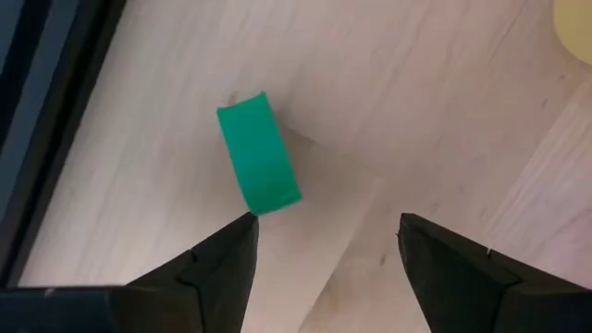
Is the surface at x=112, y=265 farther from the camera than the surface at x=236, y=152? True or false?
True.
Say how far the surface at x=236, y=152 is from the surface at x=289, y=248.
47 mm.
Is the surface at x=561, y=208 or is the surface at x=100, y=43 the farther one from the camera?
The surface at x=561, y=208.
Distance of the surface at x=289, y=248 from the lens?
116 mm.
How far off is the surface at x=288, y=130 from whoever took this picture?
105 mm.
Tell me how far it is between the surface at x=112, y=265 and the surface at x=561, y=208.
176 mm.
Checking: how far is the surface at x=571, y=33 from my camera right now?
100 mm.
